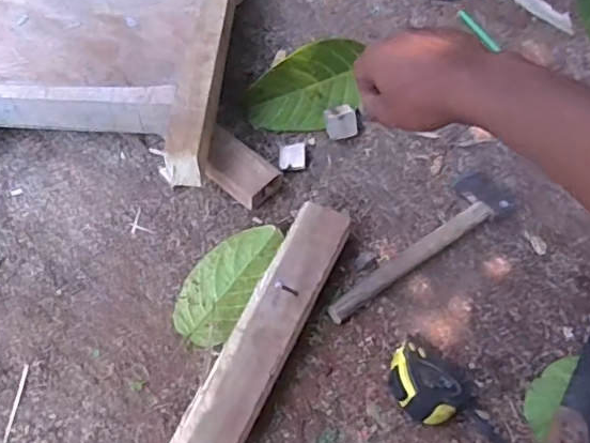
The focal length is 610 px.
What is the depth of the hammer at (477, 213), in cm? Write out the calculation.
Edges: (328, 310), (509, 190)
True size across the view ~ 25.4 cm
Apparent size = sqrt((509 - 328)**2 + (310 - 190)**2) = 217 px
Distance = focal length * true size / apparent size = 610 * 25.4 / 217 = 71.4 cm
